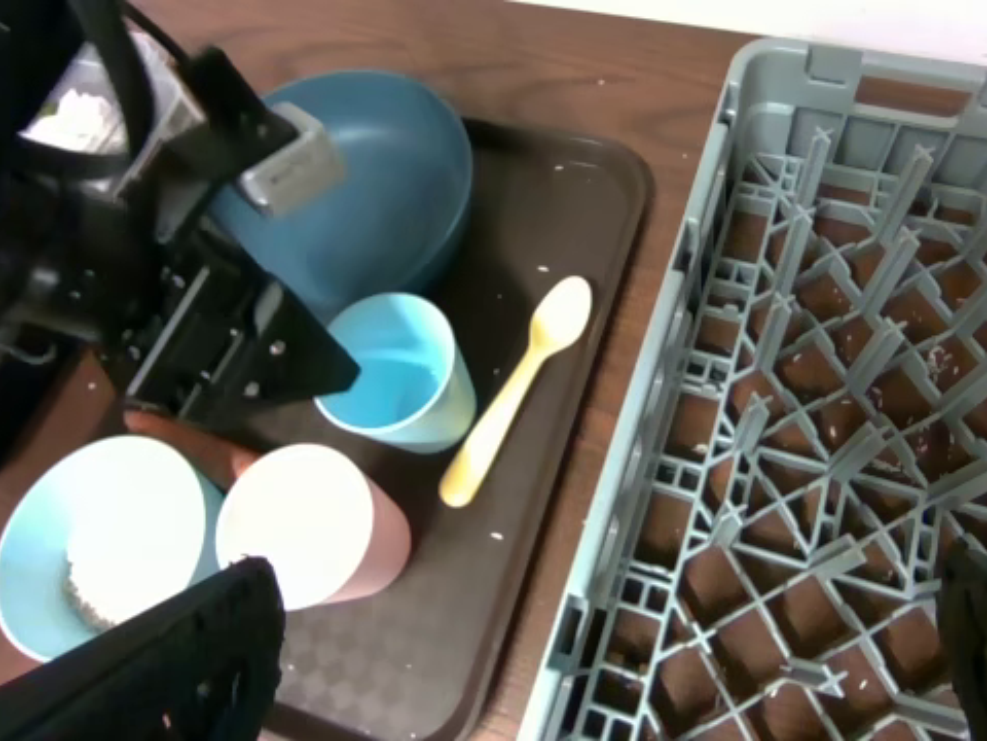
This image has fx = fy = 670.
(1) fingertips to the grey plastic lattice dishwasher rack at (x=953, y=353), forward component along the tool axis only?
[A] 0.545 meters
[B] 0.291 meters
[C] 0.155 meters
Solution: [B] 0.291 meters
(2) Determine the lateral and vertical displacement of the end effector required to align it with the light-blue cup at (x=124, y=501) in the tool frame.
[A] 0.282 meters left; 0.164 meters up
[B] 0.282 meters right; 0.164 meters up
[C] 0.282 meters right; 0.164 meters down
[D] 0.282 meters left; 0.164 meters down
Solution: [D] 0.282 meters left; 0.164 meters down
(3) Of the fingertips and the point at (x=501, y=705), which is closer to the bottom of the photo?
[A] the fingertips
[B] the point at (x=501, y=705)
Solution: [B] the point at (x=501, y=705)
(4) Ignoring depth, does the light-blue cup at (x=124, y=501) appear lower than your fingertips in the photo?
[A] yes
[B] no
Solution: [B] no
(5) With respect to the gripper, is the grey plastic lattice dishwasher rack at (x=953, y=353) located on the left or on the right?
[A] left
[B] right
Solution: [B] right
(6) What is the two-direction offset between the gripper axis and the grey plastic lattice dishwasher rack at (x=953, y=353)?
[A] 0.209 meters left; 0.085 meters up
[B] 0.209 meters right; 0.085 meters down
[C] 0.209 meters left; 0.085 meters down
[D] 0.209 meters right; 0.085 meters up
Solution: [B] 0.209 meters right; 0.085 meters down
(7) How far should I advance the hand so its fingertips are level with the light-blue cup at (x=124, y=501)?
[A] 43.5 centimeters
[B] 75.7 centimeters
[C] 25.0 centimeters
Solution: [C] 25.0 centimeters
